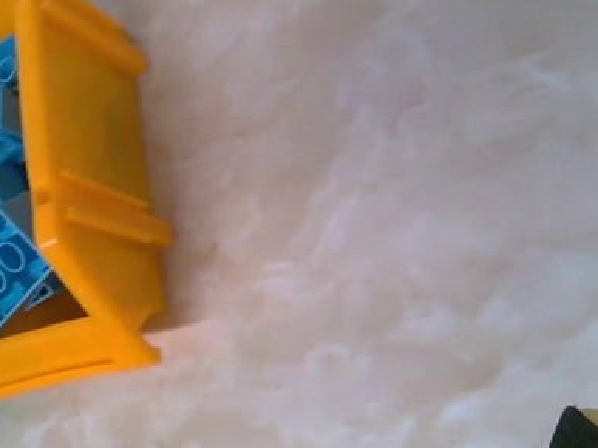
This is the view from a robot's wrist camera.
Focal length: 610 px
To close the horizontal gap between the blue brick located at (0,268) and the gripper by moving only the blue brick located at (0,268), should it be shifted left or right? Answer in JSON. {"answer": "right"}
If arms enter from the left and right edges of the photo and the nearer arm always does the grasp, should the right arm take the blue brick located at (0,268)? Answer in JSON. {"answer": "no"}
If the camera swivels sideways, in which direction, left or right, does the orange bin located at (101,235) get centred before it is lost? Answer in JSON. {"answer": "left"}
